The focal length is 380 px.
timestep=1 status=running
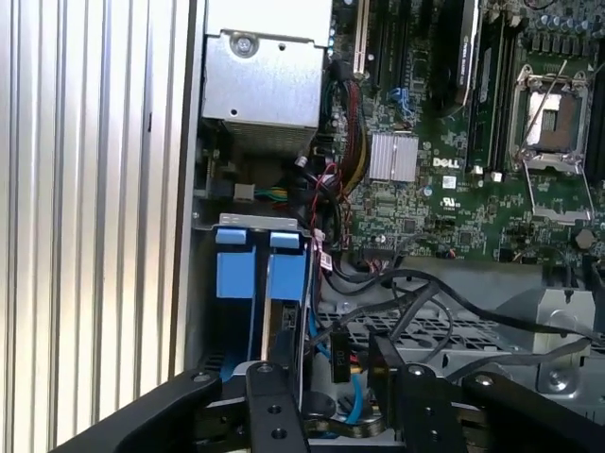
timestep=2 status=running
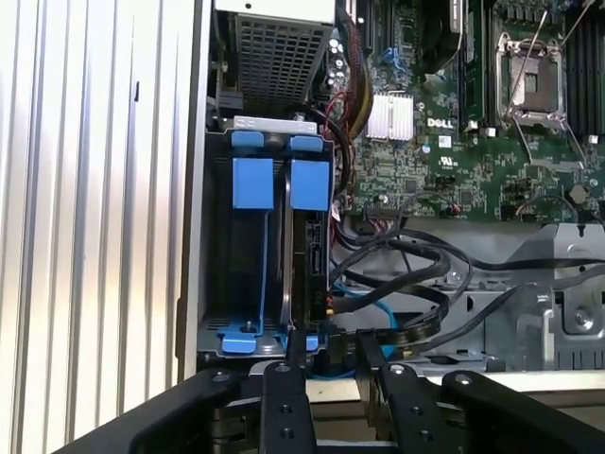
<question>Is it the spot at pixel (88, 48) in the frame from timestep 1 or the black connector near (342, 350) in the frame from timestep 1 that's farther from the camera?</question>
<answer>the spot at pixel (88, 48) in the frame from timestep 1</answer>
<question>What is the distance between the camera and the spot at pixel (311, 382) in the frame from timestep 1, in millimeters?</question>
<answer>274 millimetres</answer>
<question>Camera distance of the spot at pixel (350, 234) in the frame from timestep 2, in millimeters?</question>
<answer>342 millimetres</answer>
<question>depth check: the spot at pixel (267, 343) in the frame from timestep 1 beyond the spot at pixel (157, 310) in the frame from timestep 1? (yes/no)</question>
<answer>no</answer>
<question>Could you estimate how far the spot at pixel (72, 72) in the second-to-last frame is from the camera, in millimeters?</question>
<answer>342 millimetres</answer>
